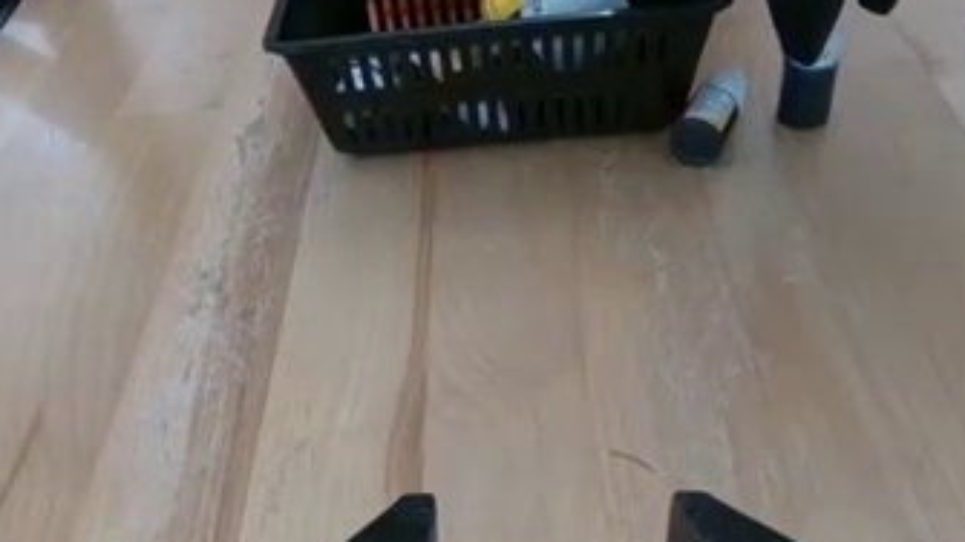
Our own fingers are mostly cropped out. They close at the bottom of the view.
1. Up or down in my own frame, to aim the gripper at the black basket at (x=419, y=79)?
up
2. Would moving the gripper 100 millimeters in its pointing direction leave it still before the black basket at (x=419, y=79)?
Yes.
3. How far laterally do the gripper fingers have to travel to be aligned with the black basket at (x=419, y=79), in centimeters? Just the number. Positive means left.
2.5
